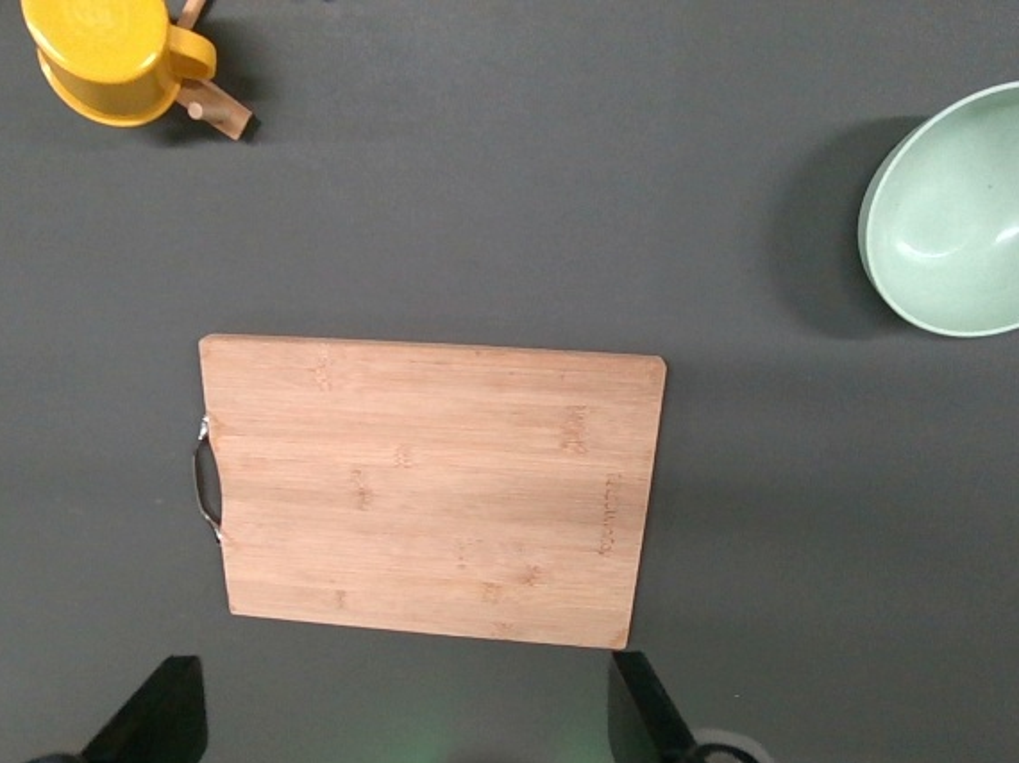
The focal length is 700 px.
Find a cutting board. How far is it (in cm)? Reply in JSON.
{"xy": [437, 490], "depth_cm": 51.9}
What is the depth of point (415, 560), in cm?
54.3
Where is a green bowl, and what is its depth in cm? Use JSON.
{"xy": [941, 201], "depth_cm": 41.5}
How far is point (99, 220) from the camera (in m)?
0.487
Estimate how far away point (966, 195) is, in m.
0.412
